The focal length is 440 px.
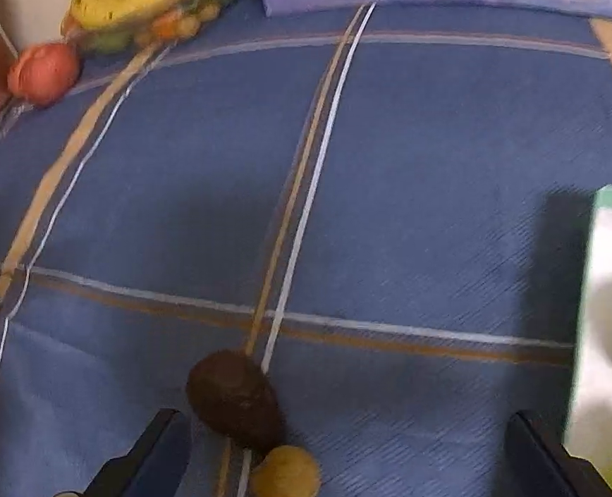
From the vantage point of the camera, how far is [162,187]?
264mm

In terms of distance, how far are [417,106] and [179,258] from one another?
0.531 feet

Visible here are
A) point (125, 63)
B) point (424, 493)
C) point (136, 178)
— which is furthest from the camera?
point (125, 63)

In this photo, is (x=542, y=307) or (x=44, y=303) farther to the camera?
(x=44, y=303)

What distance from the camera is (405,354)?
0.555 ft

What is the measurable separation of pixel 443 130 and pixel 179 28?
293mm

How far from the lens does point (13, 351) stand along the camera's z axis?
0.23m

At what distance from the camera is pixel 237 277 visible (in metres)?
0.21

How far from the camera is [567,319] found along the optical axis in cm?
15.7

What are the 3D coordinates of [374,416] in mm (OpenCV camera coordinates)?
(26, 65, 159)

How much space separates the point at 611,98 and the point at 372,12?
20.4 cm

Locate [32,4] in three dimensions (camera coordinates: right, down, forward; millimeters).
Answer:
(-402, -363, 461)

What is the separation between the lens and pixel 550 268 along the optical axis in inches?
6.70

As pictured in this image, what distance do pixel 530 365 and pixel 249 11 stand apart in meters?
0.40

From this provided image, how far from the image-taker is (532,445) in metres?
0.08

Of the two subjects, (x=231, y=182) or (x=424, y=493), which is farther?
(x=231, y=182)

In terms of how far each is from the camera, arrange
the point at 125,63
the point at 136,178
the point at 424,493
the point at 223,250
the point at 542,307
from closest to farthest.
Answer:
1. the point at 424,493
2. the point at 542,307
3. the point at 223,250
4. the point at 136,178
5. the point at 125,63

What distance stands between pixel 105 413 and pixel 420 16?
350mm

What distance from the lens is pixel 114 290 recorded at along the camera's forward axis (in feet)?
0.76

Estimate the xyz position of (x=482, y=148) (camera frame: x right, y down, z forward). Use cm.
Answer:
(9.3, -5.5, 21.4)

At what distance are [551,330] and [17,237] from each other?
0.36 metres

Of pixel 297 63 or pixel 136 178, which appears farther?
pixel 297 63

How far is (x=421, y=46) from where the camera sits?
0.28 meters
